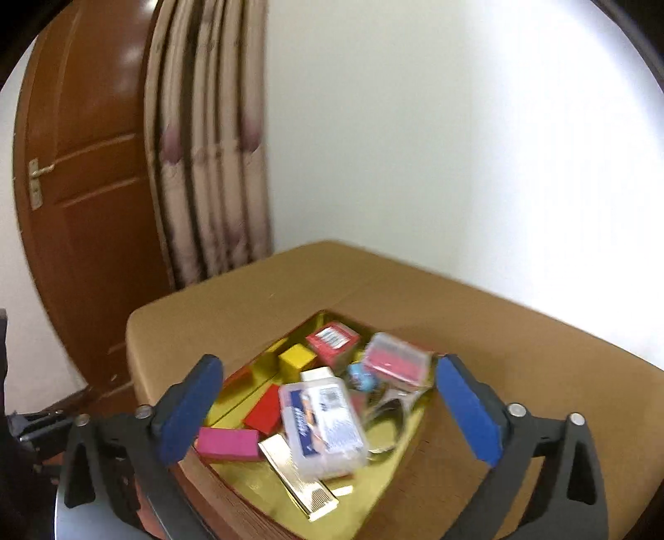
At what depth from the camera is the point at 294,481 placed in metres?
0.158

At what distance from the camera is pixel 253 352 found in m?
0.328

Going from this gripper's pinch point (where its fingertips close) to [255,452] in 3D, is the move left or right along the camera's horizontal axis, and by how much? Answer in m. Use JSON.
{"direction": "left", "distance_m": 0.065}

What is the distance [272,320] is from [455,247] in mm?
406

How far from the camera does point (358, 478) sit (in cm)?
17.9

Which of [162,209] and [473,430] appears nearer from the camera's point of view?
[473,430]

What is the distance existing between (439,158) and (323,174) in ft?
1.131

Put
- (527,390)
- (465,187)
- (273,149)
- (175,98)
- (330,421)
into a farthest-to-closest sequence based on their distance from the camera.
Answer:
(273,149), (175,98), (465,187), (527,390), (330,421)

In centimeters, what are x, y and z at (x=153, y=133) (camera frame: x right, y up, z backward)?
(-53.4, 45.0, -54.7)

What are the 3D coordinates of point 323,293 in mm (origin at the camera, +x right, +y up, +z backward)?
(-11, -22, -476)

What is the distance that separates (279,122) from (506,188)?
28.53 inches

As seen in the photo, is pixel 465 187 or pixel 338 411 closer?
pixel 338 411

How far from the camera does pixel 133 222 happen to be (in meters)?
0.674

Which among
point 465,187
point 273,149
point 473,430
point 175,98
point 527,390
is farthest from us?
point 273,149

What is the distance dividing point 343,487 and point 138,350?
34.3cm

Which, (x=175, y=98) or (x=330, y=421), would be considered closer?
(x=330, y=421)

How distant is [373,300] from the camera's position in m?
0.457

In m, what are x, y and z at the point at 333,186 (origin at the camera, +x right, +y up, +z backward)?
(0.010, 0.266, -0.691)

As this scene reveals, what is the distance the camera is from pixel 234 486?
0.162m

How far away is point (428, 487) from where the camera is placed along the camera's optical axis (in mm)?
164

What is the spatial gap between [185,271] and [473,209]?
2.804 ft

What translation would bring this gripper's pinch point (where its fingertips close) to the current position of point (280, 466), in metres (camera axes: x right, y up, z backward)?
(-0.041, -0.116, -0.039)

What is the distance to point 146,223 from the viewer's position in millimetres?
707

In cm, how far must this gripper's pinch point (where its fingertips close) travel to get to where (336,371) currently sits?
15.8

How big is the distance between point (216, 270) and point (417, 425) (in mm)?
824

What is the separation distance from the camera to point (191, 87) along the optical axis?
0.566 m

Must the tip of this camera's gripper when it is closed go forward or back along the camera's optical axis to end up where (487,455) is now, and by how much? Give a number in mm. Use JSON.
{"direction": "back", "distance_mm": 73}
